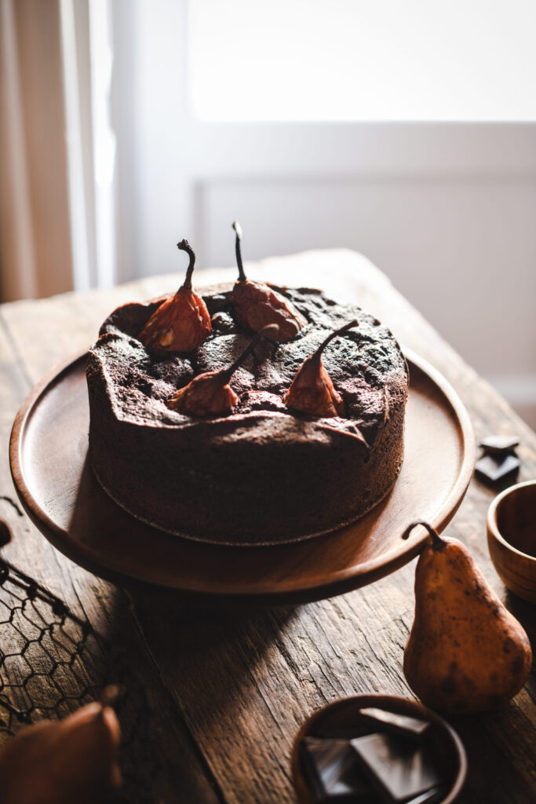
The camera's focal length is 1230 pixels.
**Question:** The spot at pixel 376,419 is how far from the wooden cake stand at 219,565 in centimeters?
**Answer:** I get 13.1 cm.

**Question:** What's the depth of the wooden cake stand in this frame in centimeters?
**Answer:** It's 71.6 cm away.

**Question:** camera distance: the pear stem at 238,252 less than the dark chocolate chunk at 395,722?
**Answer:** nope

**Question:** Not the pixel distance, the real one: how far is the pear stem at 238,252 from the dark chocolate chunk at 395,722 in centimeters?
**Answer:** About 32.0 cm.

